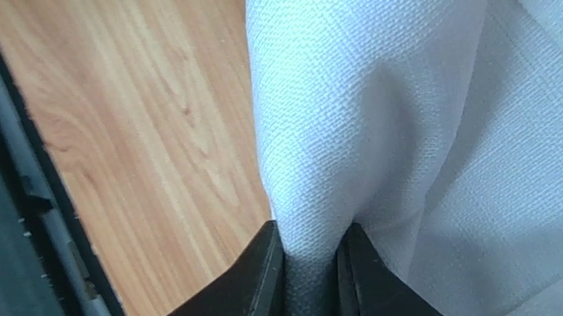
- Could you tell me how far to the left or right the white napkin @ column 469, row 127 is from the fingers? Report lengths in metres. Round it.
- right: 0.04 m
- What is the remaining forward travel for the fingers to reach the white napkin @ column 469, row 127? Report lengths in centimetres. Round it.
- 1 cm
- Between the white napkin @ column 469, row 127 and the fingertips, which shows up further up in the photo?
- the white napkin @ column 469, row 127
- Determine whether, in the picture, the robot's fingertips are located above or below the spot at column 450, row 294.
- above
